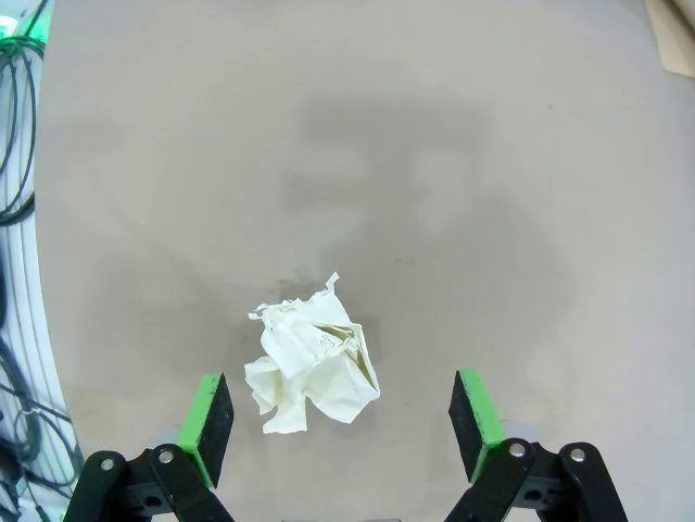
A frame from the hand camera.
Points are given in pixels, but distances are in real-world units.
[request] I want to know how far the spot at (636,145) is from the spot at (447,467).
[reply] 19.3 centimetres
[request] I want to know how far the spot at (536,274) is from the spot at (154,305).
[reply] 18.5 centimetres
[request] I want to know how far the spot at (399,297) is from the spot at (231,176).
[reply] 9.2 centimetres
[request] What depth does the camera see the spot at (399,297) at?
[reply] 17.3 centimetres
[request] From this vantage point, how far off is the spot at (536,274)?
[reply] 16.7 centimetres
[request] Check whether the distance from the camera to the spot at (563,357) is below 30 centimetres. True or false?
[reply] True
